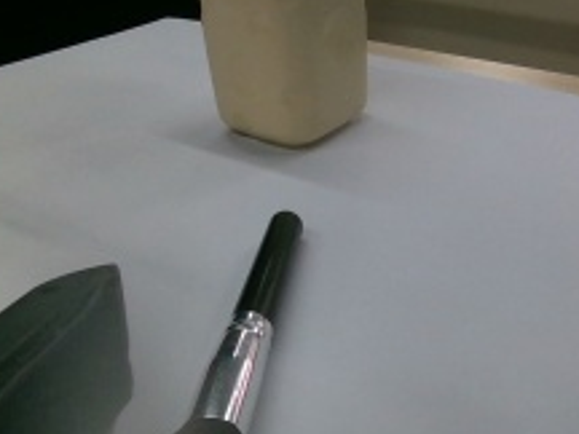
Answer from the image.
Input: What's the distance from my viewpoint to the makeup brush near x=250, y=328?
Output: About 0.210 m.
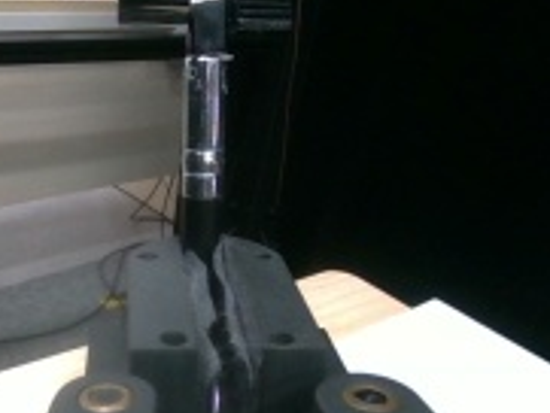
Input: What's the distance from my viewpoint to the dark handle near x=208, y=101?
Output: About 0.102 m.
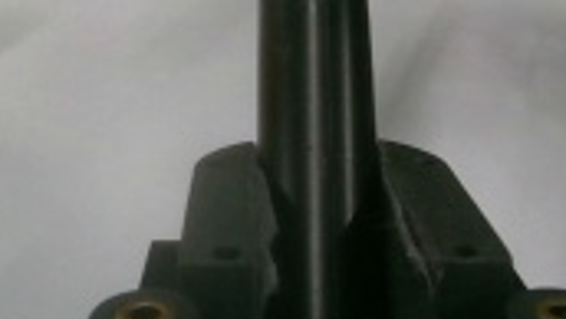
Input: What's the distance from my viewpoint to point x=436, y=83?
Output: About 0.324 m.
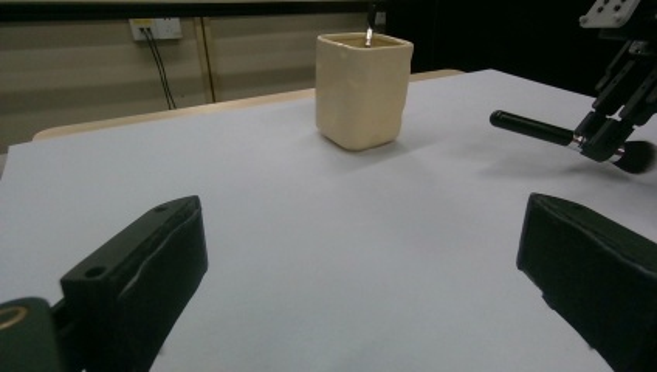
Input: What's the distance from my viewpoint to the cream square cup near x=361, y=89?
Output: About 0.323 m.
